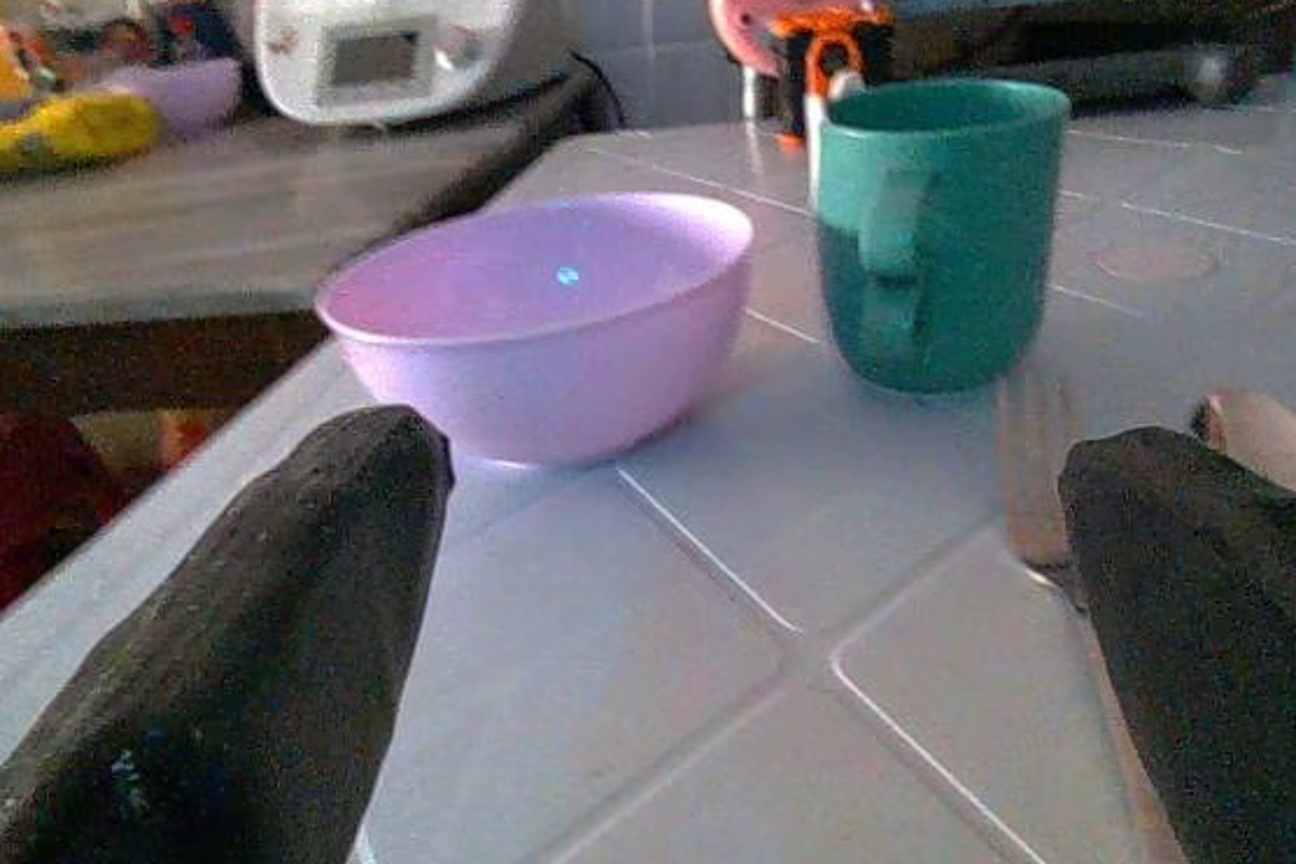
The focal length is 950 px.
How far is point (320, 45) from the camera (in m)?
0.895
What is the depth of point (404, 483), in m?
0.088
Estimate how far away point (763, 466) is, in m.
0.294
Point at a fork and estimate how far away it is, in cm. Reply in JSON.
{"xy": [1038, 425], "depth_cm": 29.4}
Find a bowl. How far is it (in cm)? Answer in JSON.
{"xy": [551, 331], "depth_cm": 24.6}
